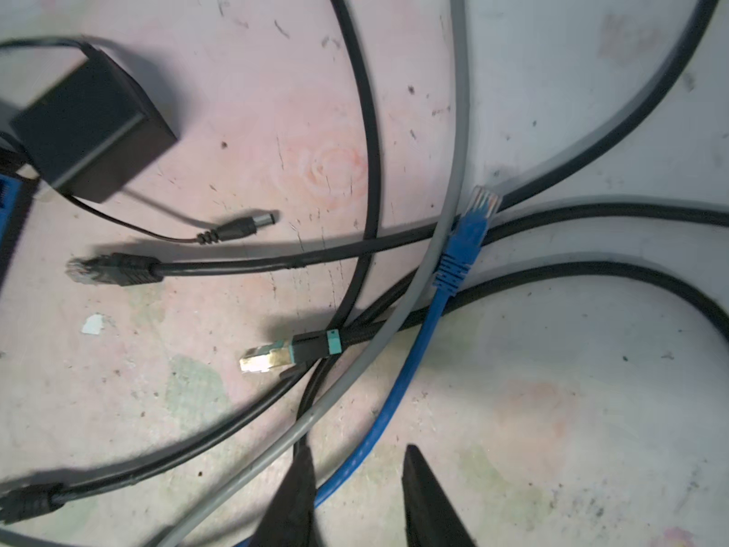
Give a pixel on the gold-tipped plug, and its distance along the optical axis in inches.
266,360, 5.3 in
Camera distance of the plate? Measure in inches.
not in this picture
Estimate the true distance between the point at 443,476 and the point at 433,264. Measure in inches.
about 3.9 in
